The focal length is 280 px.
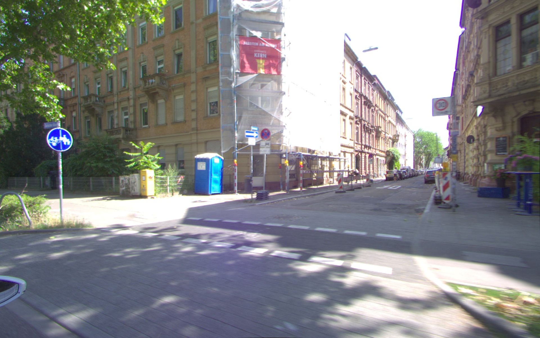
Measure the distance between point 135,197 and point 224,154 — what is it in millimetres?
6829

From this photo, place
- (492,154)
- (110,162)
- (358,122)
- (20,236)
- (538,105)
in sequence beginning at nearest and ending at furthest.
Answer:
(20,236), (538,105), (492,154), (110,162), (358,122)

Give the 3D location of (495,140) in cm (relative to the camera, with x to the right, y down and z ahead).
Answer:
(1066, -154, 1308)

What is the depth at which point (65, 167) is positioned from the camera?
19.4 meters

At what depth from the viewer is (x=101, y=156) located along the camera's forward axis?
16.9m

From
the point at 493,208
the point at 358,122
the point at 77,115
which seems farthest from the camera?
the point at 358,122

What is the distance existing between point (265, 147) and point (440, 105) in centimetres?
770

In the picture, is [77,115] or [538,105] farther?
[77,115]

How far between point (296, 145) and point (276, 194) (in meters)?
3.91

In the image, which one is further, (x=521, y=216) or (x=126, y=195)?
(x=126, y=195)

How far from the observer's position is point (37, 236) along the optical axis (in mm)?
6396

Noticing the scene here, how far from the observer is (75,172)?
747 inches

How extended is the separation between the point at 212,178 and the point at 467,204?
11942 mm

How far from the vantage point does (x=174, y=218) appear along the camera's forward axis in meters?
8.61

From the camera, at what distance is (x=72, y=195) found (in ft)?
52.0

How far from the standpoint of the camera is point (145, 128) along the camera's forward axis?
2390 cm

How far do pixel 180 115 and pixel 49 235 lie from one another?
1658cm

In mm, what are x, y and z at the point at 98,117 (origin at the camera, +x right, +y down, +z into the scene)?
(-17627, -5620, 28335)

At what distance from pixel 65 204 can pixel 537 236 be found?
16.2 metres

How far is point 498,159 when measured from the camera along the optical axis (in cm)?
1299

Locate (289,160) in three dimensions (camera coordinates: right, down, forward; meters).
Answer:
(1.45, -1.00, 20.84)

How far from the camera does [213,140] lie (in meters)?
19.7

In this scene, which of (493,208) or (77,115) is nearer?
(493,208)
